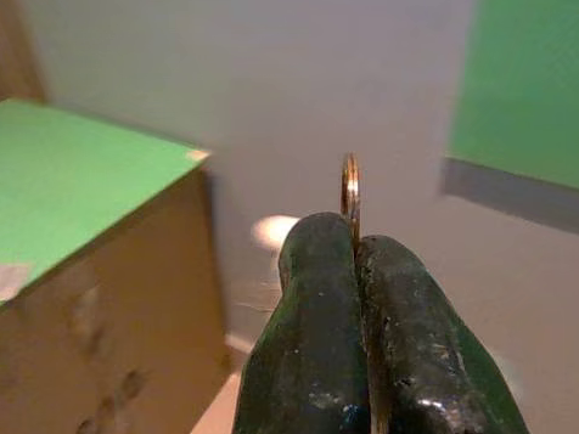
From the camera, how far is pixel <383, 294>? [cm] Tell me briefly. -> About 7.1 cm.
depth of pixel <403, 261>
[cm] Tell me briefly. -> The depth is 7.8 cm.
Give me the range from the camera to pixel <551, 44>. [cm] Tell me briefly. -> The depth is 40.9 cm.
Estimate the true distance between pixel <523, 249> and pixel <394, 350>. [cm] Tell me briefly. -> Around 52.1 cm.
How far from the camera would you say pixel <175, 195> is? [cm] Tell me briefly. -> Estimated at 66.7 cm.
